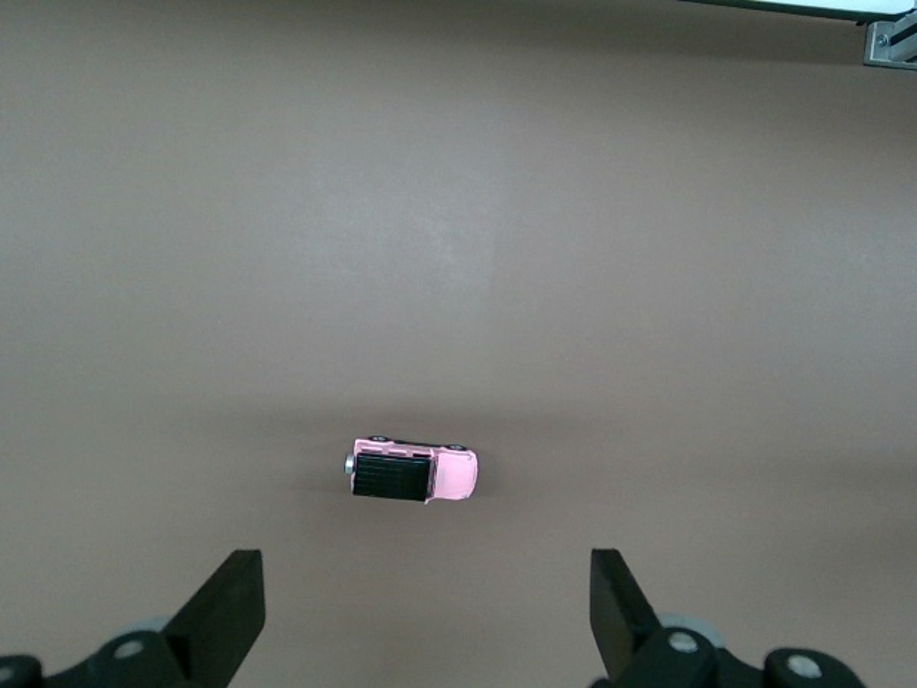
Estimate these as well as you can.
The longest side of the pink jeep toy is approximately one hundred twenty-eight millimetres.
The width across the pink jeep toy works out to fifty-five millimetres.
